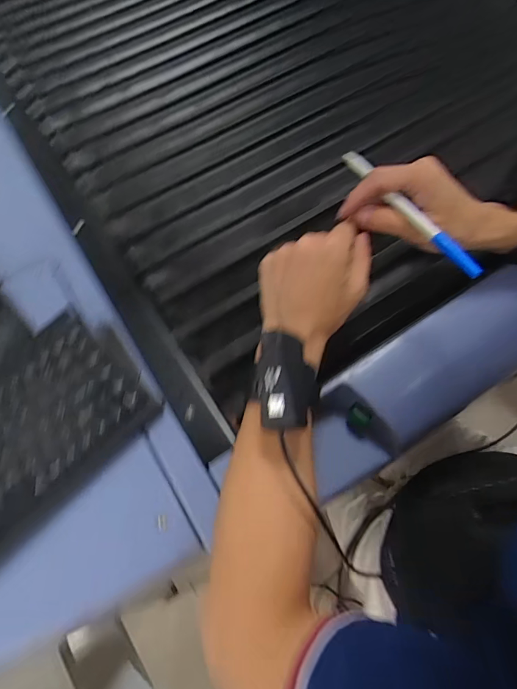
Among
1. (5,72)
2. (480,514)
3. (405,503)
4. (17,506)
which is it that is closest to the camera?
(17,506)

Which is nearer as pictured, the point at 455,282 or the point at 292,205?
the point at 455,282

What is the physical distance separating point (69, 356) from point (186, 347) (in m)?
0.110

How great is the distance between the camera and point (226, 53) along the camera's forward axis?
2.104ft

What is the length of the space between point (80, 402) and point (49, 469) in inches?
2.41

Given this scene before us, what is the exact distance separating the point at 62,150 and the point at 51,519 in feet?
1.573

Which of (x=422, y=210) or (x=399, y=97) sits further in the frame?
(x=399, y=97)

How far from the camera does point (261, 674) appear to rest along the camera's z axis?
259 mm

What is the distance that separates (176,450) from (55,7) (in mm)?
837

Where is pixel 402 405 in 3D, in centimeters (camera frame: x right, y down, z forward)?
(15.1, 6.3, 43.9)

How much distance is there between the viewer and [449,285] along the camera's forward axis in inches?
17.06

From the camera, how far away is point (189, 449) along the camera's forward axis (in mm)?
374

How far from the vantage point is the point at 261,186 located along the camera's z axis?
0.524 meters

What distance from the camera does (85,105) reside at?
60.7 centimetres

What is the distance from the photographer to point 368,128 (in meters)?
0.539

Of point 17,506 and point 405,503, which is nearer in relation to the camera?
point 17,506

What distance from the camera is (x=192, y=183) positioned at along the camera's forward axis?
53.2 centimetres

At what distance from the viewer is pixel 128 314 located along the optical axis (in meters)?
0.443

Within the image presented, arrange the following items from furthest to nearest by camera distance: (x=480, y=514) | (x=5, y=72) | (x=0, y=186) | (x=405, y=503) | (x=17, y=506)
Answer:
(x=5, y=72) → (x=0, y=186) → (x=405, y=503) → (x=480, y=514) → (x=17, y=506)

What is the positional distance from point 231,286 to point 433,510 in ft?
1.087

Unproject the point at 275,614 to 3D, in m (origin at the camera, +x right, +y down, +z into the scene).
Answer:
(0.011, 0.174, 0.269)

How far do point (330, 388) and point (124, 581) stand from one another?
0.232 metres

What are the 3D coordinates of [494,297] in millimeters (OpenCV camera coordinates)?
(235, -47, 416)
